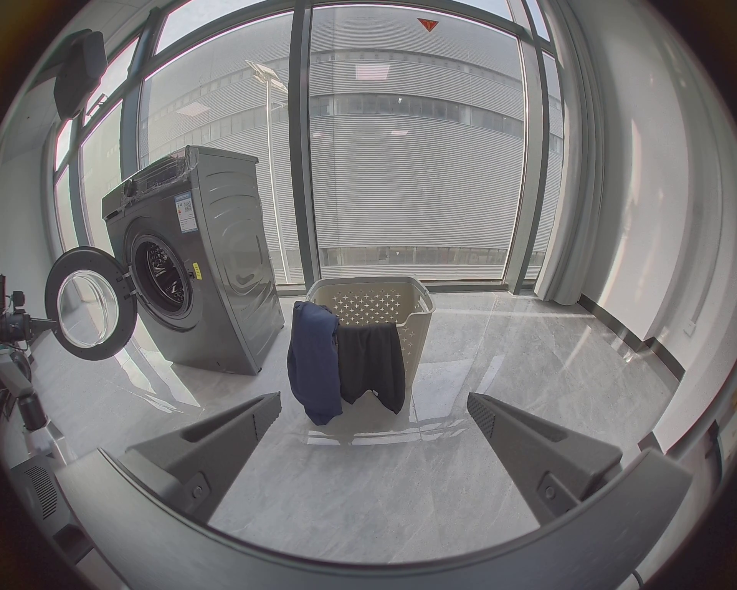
Is the point at x=384, y=370 further back in the scene than the point at x=382, y=186?
A) No
B) Yes
Answer: A
quick q: the point at x=376, y=444 farther from cam than the point at x=353, y=115?
A) Yes
B) No
Answer: B
Distance of the point at x=279, y=437 from the lens?
A) 0.521 meters
B) 1.091 meters
Answer: A
Check: the point at x=524, y=242 nearer than 0.55 meters to camera?
A) No
B) Yes
Answer: A
Roughly how far is the point at x=279, y=437 from the point at x=382, y=186 in the actual scene?
A) 2.101 meters
B) 0.515 meters
C) 0.823 meters
D) 1.315 meters
Answer: D
Please report the distance between the lens and the point at x=350, y=212.
A) 1.188 meters
B) 1.991 meters
Answer: A
